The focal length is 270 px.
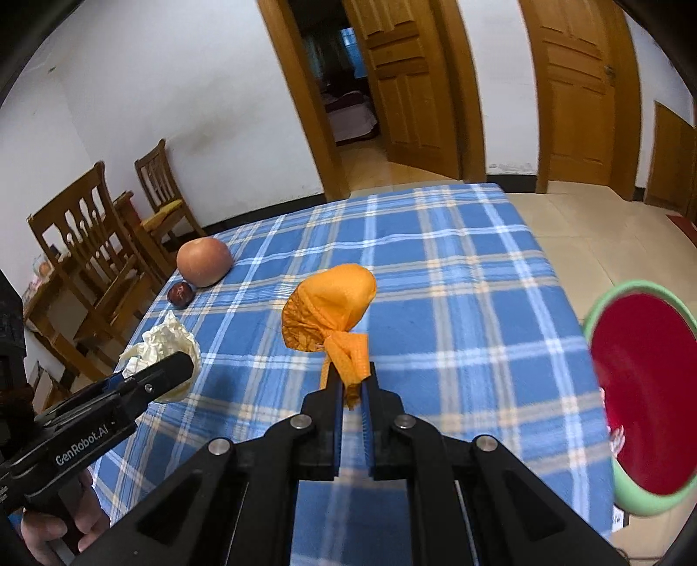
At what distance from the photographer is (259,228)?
411mm

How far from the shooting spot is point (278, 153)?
4.505 ft

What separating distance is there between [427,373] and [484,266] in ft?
0.394

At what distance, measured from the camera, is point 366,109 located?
2.545 meters

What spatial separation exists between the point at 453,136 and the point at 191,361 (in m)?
1.775

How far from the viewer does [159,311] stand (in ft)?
1.105

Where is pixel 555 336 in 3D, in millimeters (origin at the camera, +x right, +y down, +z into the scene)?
(156, 26, 157)

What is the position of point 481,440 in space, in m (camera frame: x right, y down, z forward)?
(0.039, 0.041, 0.065)

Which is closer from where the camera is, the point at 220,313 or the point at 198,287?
the point at 220,313

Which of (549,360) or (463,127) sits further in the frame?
(463,127)

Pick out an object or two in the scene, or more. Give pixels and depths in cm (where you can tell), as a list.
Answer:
- wad (164, 348): 13.6 cm
- cloth (458, 279): 22.4 cm
- orange net bag (327, 309)

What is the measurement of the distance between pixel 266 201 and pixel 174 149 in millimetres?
808

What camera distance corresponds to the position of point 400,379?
0.178 m

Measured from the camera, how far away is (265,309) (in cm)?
26.6

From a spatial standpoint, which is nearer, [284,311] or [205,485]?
[205,485]

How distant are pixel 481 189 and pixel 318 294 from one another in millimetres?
320

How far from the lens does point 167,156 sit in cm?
135.2

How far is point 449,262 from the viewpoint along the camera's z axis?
0.241 m
